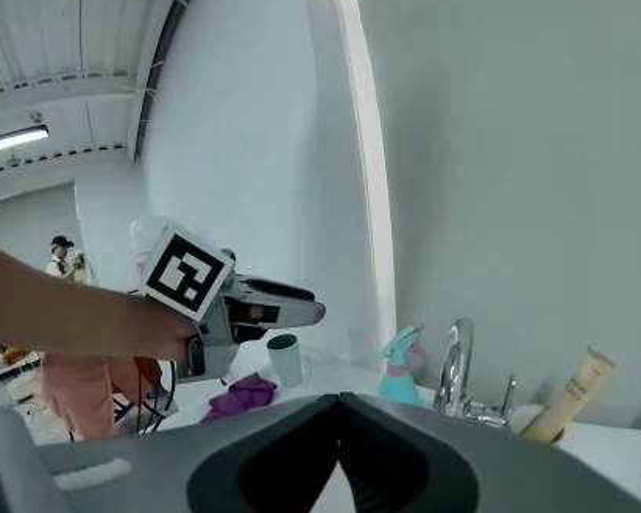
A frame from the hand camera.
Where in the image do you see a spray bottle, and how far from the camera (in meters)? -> (400, 367), 0.336 m
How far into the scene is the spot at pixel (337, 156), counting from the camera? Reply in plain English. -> Approximately 0.469 m.
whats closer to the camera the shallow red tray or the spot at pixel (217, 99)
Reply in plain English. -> I don't see a shallow red tray.
